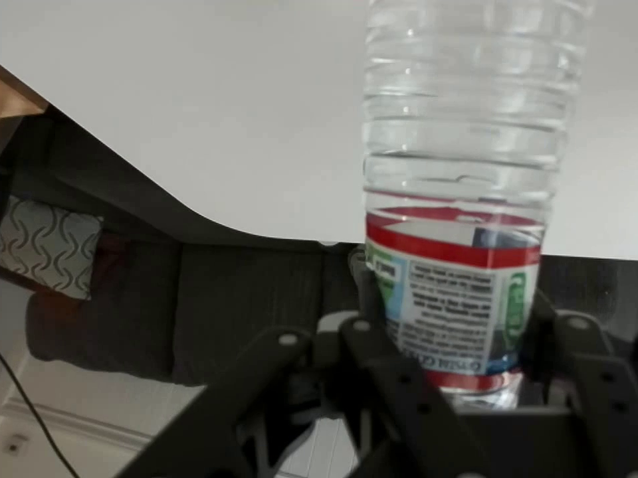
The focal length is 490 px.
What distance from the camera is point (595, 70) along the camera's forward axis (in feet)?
0.776

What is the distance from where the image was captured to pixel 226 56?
295mm

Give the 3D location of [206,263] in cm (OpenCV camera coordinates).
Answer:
(-40.9, 8.9, 182.2)

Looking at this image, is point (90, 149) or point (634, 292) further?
point (634, 292)

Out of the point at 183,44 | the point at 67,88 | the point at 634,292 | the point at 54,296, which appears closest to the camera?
the point at 183,44

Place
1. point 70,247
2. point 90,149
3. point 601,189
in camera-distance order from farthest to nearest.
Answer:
point 70,247
point 90,149
point 601,189

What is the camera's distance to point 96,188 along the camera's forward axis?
1370mm

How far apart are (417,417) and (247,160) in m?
0.353

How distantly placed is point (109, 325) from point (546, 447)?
209.0 cm

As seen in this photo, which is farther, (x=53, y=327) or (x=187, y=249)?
(x=53, y=327)

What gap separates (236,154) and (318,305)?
1232mm

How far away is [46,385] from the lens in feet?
8.200

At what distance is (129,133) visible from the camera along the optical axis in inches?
16.39

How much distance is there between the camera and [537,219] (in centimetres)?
13.0

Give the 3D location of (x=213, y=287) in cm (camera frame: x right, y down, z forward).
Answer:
(-37.6, 17.6, 178.5)

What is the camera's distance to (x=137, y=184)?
1.294m

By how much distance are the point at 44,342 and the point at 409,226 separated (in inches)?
95.02

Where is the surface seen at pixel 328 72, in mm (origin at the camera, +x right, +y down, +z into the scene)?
(6, -98, 286)

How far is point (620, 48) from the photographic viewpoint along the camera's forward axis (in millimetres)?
221

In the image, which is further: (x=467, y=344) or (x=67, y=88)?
(x=67, y=88)

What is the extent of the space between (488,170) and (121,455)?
7.917ft

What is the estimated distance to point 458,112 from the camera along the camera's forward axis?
0.411 ft

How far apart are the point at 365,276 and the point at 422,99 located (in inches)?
2.20
